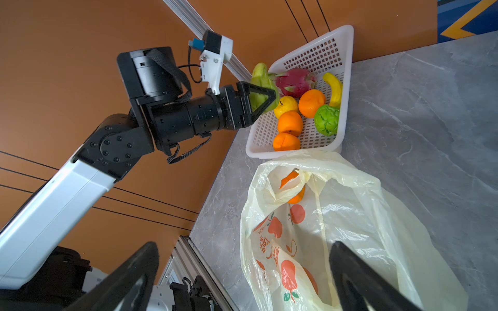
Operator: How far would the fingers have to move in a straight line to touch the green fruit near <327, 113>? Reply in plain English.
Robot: It measures 40.6 cm.
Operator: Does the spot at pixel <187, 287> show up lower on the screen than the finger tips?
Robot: Yes.
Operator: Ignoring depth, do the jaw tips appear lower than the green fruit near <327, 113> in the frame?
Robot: Yes.
